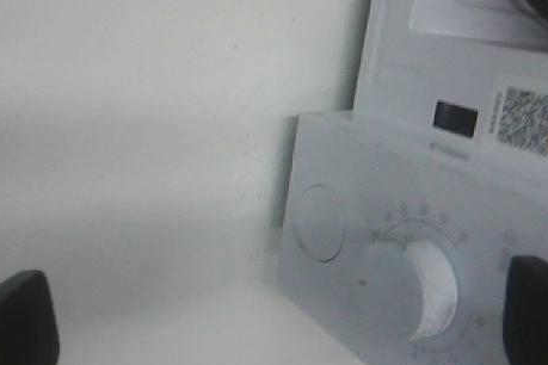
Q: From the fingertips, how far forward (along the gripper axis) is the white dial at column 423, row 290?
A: 7.5 centimetres from the fingertips.
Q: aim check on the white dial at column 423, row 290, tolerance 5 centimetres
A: No
